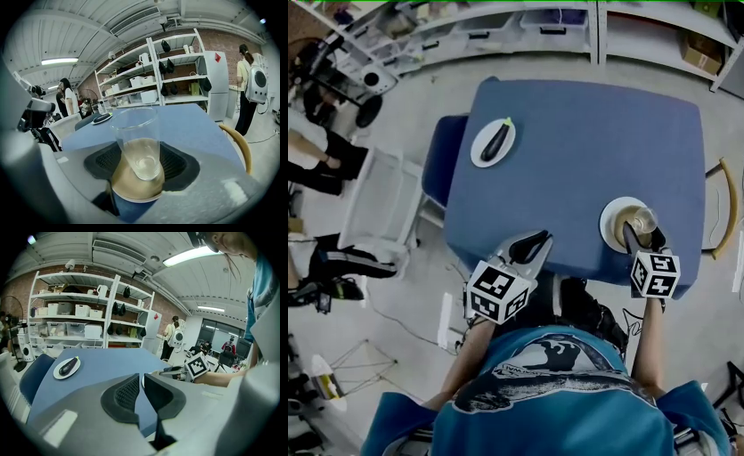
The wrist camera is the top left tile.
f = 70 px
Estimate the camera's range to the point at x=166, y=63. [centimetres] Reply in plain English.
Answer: The distance between the lens and the point at x=166, y=63 is 114.5cm.
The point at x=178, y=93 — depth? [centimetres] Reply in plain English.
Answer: The z-distance from the camera to the point at x=178, y=93 is 161.6cm.
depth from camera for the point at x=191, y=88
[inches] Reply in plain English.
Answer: Along the camera's viewing axis, the point at x=191, y=88 is 48.6in out.
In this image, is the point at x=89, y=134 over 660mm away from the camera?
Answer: No
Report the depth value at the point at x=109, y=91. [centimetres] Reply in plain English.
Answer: The range from the camera to the point at x=109, y=91 is 189.0cm.
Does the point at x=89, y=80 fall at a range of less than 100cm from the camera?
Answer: No
